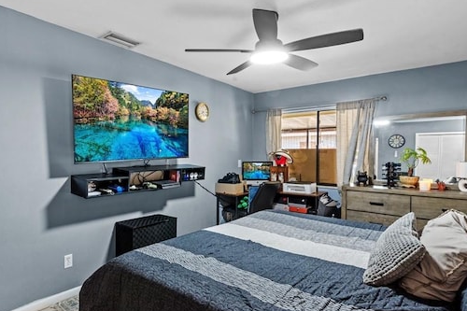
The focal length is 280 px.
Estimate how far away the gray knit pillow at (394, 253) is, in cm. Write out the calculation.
Endpoints: (364, 283), (416, 231)
True size ≈ 34.1 cm
Size in pixels = √((416 - 364)² + (283 - 231)²) = 74 px
Distance from the camera = focal length × true size / size in pixels = 280 × 34.1 / 74 = 129.0 cm
